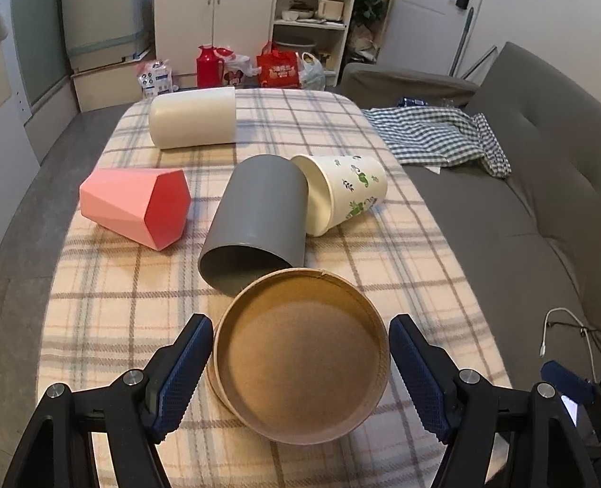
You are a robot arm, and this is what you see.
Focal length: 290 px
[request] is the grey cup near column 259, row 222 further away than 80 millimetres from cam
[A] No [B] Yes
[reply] B
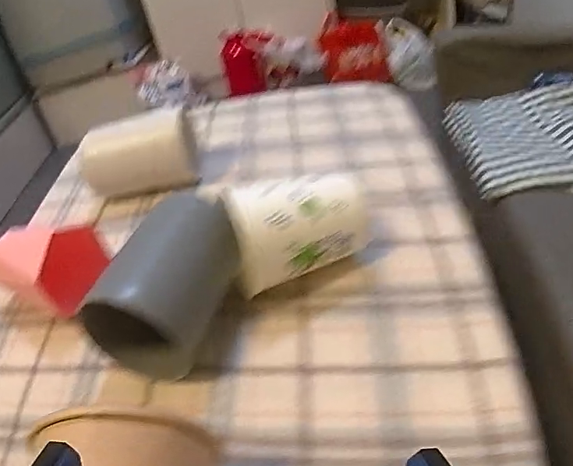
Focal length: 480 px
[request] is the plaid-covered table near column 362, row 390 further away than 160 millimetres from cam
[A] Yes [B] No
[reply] A
